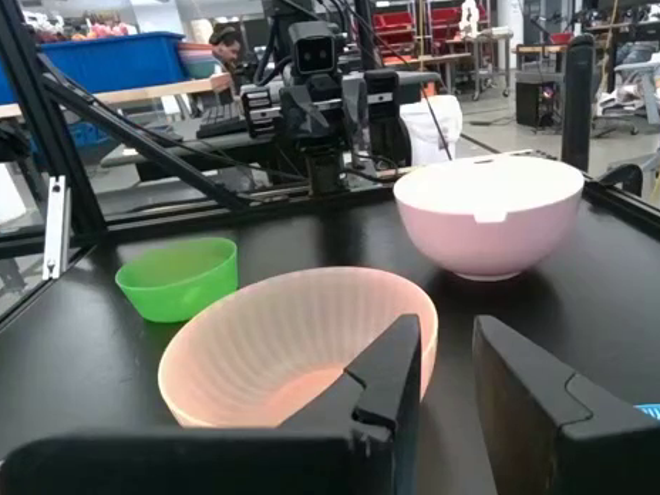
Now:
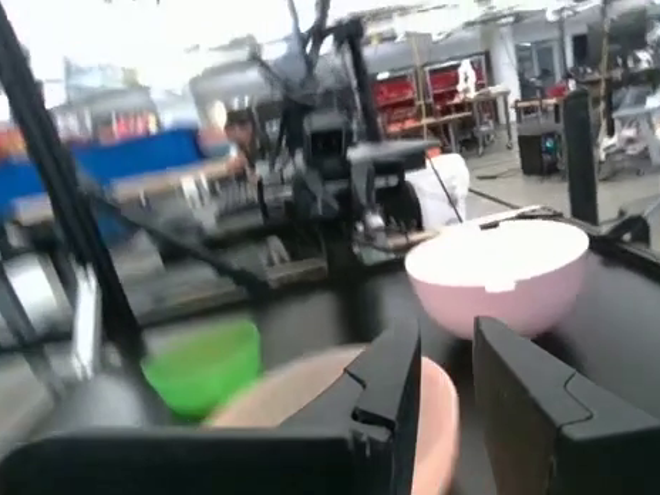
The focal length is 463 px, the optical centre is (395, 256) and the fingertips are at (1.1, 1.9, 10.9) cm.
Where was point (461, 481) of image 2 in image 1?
[435, 400]
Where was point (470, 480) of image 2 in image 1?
[445, 401]
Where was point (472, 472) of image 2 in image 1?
[448, 393]
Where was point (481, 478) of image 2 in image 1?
[460, 407]
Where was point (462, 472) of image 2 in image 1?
[437, 392]
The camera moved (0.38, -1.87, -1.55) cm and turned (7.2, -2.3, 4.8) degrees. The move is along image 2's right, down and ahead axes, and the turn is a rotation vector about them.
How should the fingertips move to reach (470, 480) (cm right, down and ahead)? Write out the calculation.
In image 1: (445, 401)
Lens distortion: small
Corrected for the turn = (445, 401) rotated by (-7.2, 2.3, -4.8) degrees = (482, 463)
Parallax in y = 463 - 480 = -17 px
Pixels from centre = 463 - 256 = 207 px
Depth = (focal length * move down - pixels from centre * move ahead) / parallax = (463 * (-1.87) - 207 * (-1.55)) / (-17) = (-865.81 - (-320.85)) / (-17) = -544.96 / (-17) = 32.1 cm
Right of the camera = (x - centre x) * depth / focal length = (470 - 395) * 32.1 / 463 = 5.2 cm
Down from the camera = (y - centre y) * depth / focal length = (480 - 256) * 32.1 / 463 = 15.5 cm
From the fingertips = (right, down, depth) - fingertips = (5.2, 15.5, 32.1) - (1.1, 1.9, 10.9) = (4.1, 13.6, 21.2) cm
Between the fingers? no
